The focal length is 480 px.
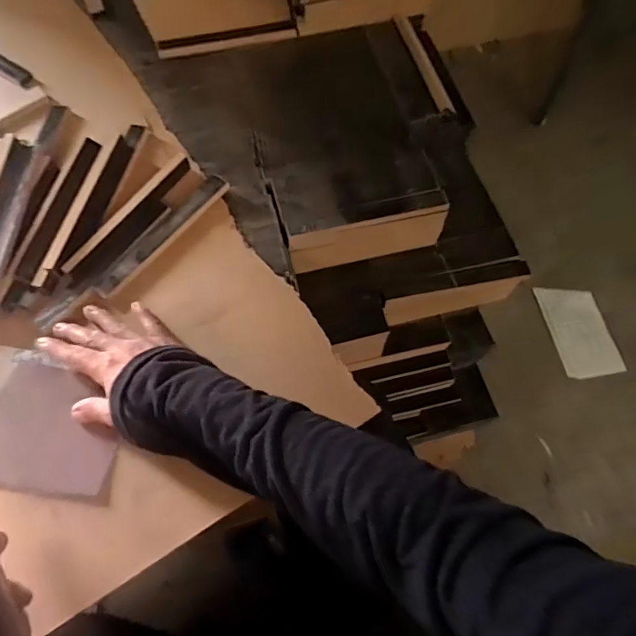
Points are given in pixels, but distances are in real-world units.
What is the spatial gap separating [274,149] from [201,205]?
11.3 centimetres

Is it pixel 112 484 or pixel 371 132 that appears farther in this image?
pixel 371 132

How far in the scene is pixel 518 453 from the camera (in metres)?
1.04

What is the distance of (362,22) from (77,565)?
0.68 meters

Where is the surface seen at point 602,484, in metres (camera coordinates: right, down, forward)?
(0.614, 0.363, 1.038)

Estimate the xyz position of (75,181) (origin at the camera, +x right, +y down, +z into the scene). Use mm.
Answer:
(-249, -139, 503)

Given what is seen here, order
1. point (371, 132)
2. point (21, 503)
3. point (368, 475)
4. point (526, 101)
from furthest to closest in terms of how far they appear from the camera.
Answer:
1. point (526, 101)
2. point (371, 132)
3. point (21, 503)
4. point (368, 475)

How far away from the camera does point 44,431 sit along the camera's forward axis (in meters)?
0.41

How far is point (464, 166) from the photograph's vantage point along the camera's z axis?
24.12 inches

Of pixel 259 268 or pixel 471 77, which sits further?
pixel 471 77

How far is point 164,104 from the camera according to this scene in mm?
590

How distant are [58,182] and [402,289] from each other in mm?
396

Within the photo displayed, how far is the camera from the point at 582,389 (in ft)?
3.43

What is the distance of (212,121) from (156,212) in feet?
0.49

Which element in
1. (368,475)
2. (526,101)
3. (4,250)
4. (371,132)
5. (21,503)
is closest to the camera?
(368,475)

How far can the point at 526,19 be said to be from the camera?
5.036 ft

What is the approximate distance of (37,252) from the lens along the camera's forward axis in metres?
0.47

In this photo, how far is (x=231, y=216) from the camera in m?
0.51

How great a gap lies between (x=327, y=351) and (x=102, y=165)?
309 mm

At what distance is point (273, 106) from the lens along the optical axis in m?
0.60

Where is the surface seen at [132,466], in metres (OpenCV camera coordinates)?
(-0.159, 0.127, 0.404)

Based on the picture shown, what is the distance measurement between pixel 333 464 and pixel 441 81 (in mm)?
489
